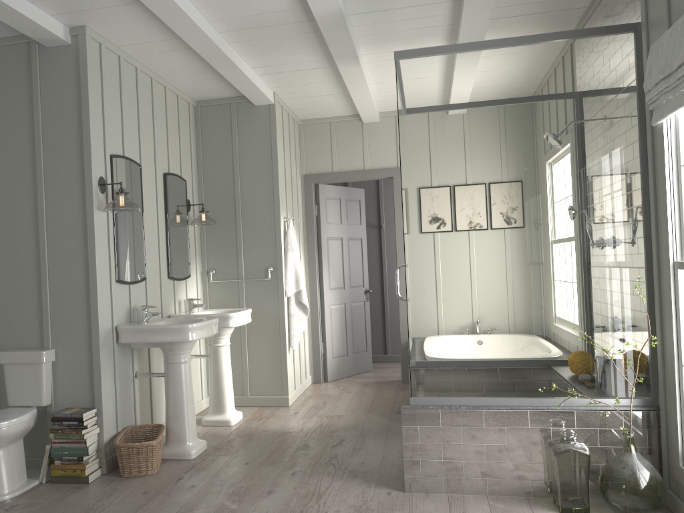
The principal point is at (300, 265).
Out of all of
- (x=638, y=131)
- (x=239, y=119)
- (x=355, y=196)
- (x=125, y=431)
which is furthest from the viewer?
(x=355, y=196)

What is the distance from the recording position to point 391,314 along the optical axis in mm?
7345

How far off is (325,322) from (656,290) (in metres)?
3.73

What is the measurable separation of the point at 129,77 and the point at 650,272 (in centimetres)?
349

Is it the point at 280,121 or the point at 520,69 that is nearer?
the point at 520,69

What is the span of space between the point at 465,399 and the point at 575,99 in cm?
163

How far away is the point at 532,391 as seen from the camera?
9.99ft

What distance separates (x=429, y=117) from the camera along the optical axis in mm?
3146

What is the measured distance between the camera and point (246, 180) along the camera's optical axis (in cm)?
530

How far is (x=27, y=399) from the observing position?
365 cm

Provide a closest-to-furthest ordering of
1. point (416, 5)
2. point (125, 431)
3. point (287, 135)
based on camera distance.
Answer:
point (416, 5), point (125, 431), point (287, 135)

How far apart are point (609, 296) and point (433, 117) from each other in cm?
128

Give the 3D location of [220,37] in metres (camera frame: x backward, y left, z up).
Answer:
(-3.88, 0.53, 1.50)

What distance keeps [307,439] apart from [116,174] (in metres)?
2.26

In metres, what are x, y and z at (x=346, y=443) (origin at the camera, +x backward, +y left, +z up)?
(-4.07, -0.31, -1.22)

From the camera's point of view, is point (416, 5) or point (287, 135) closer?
point (416, 5)

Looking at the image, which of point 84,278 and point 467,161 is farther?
point 84,278

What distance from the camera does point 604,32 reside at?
9.67 ft

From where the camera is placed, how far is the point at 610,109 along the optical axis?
2.96 m

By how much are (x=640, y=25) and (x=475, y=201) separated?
1.15 meters

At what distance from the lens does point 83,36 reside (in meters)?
3.66

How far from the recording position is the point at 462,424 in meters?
3.08

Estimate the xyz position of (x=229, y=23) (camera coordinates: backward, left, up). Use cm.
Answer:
(-373, 45, 153)
